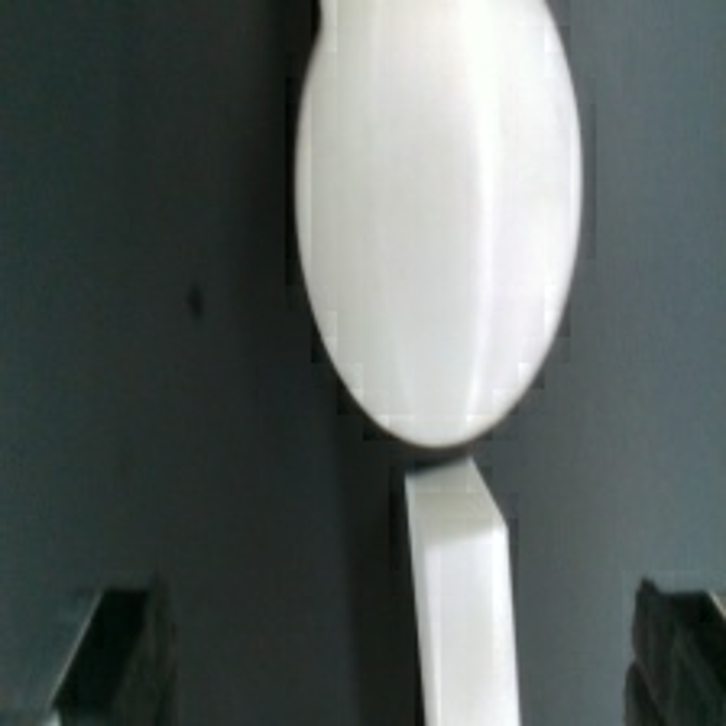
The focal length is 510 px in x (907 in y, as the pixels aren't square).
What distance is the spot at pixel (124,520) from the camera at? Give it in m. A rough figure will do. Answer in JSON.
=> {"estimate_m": 0.15}
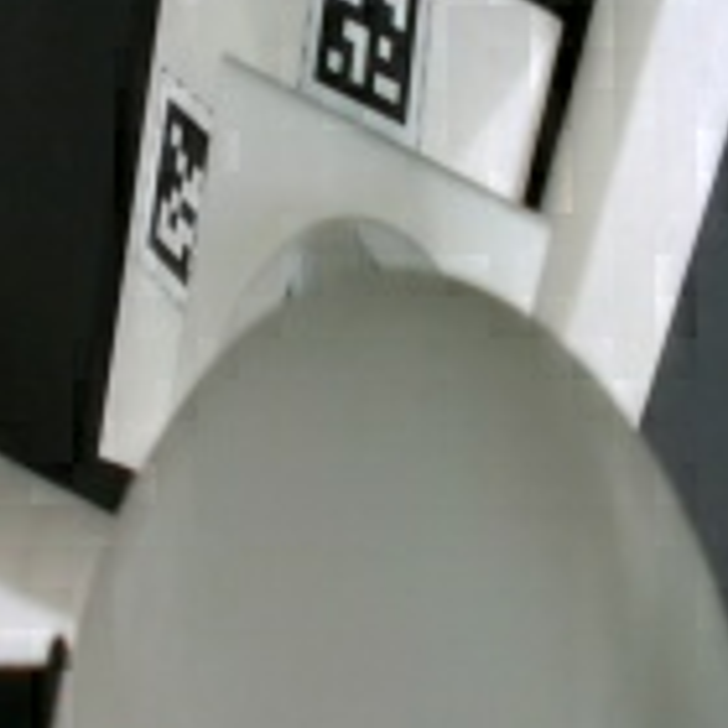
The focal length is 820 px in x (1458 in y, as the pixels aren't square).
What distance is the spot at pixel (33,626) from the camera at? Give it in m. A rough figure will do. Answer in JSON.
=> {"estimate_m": 0.18}
